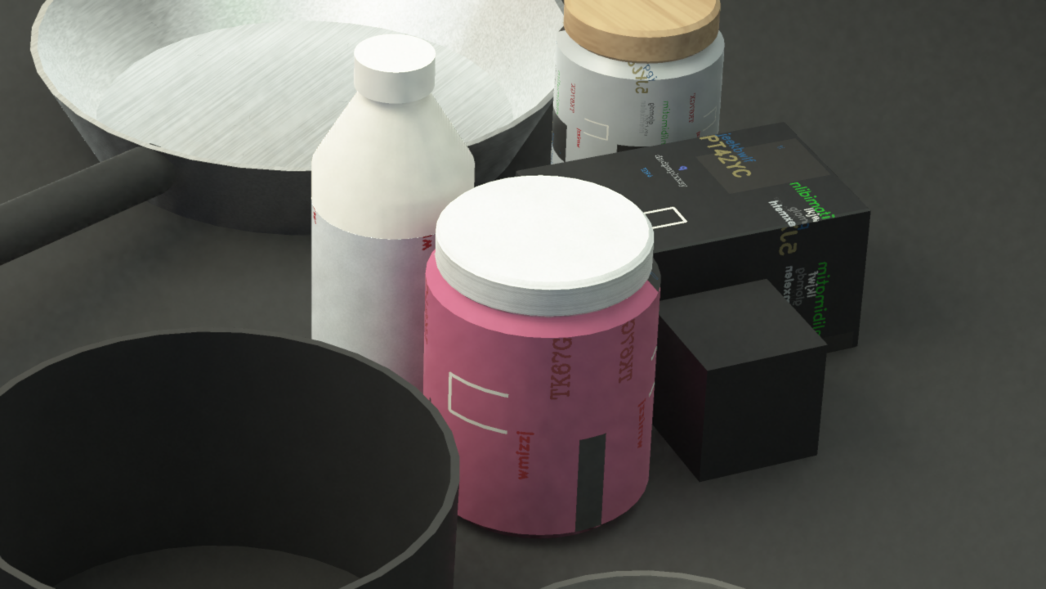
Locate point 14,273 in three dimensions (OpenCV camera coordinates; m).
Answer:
(-0.210, -0.009, 1.422)

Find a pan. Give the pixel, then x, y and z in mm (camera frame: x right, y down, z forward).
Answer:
[257,100], at (-119, -87, 1547)

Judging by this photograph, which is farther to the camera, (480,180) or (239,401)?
(480,180)

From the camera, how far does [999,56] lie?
161.3 centimetres

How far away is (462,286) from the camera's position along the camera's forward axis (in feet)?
4.036

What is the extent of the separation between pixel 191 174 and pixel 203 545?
222 millimetres

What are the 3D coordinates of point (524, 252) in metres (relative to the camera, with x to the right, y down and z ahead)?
(0.000, -0.015, 1.233)

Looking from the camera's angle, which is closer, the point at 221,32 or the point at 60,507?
the point at 60,507

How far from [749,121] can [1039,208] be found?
141mm

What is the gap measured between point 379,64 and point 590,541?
193 millimetres

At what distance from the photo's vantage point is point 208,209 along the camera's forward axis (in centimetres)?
144.9

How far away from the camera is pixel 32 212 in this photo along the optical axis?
1350mm

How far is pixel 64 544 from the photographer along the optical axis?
1.231 meters

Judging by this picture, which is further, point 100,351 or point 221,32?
point 221,32

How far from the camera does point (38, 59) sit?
4.877ft

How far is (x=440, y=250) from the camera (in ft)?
4.065

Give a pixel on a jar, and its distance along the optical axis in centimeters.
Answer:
(543, 352), 122.5 centimeters

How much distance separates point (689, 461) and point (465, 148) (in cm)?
14.8

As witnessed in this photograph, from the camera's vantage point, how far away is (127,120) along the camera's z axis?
5.009 ft
